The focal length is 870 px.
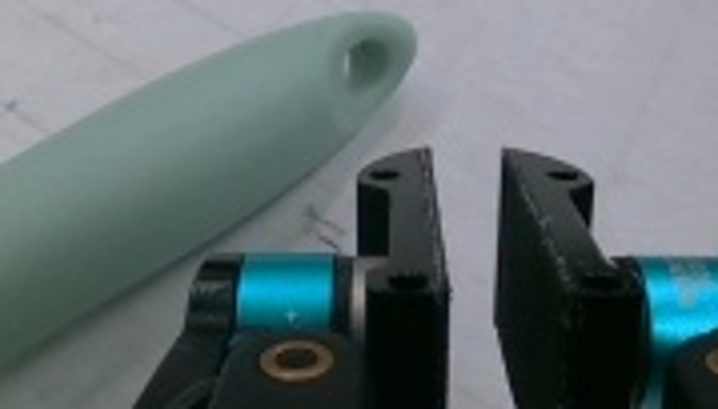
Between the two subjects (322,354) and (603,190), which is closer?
(322,354)

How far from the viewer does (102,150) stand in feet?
0.401

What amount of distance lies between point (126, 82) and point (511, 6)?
0.086 m

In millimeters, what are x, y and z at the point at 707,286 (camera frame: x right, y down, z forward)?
(33, 8, 81)

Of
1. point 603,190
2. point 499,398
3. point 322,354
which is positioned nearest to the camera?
point 322,354

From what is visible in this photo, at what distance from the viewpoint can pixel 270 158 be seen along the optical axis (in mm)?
136

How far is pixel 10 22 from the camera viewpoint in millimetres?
155

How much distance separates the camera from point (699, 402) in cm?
6.5

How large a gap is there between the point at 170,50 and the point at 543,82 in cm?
7.5

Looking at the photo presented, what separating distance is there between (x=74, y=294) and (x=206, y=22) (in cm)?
6.6

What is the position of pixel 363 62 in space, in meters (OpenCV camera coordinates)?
(0.001, -0.025, 0.153)

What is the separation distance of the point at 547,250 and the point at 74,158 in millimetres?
69

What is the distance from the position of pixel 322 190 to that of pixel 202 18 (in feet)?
0.143

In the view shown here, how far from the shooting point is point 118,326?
0.129 m

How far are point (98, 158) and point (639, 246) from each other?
98 millimetres

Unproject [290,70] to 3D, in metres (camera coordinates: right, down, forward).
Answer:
(-0.011, -0.021, 0.137)

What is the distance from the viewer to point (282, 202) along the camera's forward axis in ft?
0.483

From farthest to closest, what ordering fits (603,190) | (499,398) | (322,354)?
(603,190)
(499,398)
(322,354)

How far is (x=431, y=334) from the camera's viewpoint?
0.250 ft

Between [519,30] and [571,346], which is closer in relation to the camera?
[571,346]

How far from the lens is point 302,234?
145mm

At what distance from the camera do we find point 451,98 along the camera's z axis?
6.70 inches

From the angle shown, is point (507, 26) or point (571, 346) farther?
point (507, 26)
